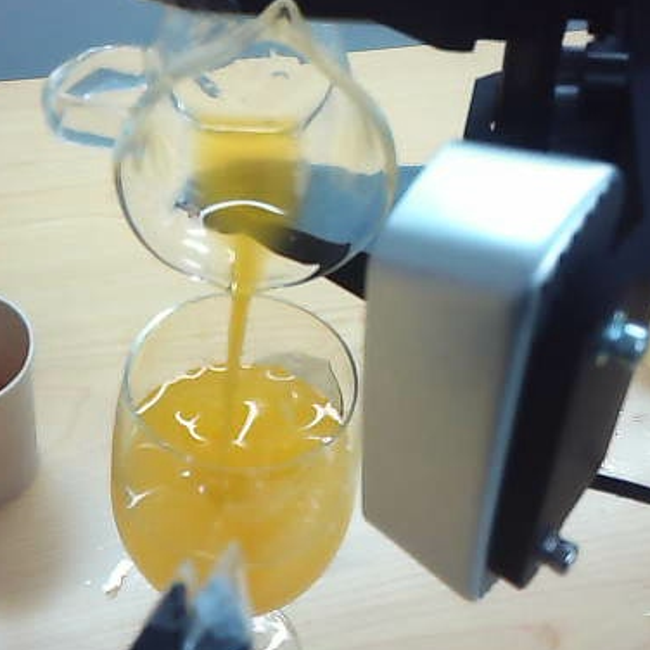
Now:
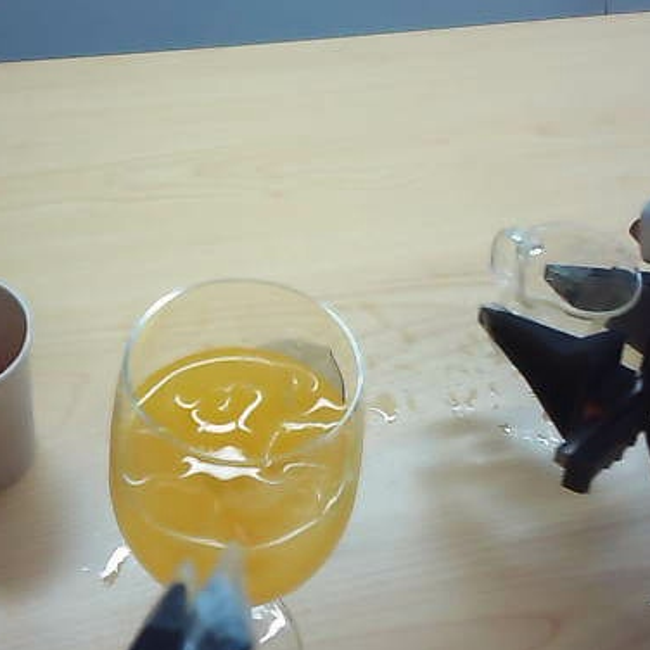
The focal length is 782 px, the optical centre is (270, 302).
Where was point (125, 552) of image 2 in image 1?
[127, 565]
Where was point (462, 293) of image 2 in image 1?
hidden
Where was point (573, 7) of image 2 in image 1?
hidden
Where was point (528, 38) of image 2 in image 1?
hidden
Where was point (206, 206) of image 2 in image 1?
hidden
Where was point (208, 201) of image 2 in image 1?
hidden
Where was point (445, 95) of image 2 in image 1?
[441, 111]
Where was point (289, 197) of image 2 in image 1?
hidden
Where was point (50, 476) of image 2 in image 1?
[53, 490]
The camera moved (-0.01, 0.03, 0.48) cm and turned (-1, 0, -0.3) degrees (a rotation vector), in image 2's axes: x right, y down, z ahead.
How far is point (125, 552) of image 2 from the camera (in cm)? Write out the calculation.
In image 1: (127, 565)
Lens distortion: small
Without the rotation = (127, 565) rotated by (1, 0, 0.3) degrees = (126, 549)
Parallax in y = 549 − 552 = -3 px, too small to triangulate
Estimated depth ≈ 38.0 cm
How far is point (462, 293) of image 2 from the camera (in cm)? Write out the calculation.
In image 1: hidden, so can't triangulate
Estimated depth ≈ 52.6 cm
